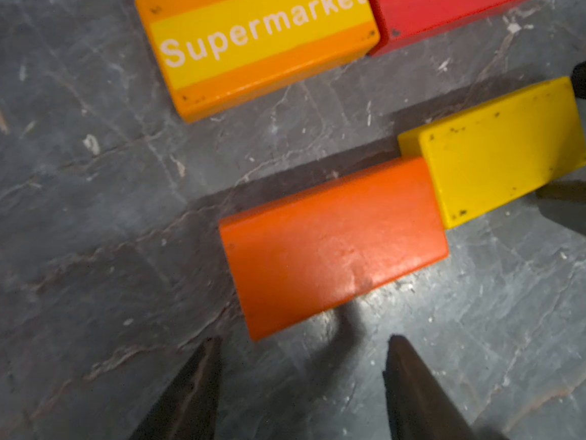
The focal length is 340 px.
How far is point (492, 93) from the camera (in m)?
0.120
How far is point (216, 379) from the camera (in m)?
0.084
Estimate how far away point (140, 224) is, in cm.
9.3
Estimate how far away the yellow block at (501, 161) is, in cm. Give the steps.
Actual span ≈ 3.0 cm
Endpoints: (480, 105), (516, 198)
Span in the image = √((516 - 480)² + (198 - 105)²) = 100 px
Depth = focal length · actual span / span in the image = 340 · 3.0 / 100 = 10.2 cm
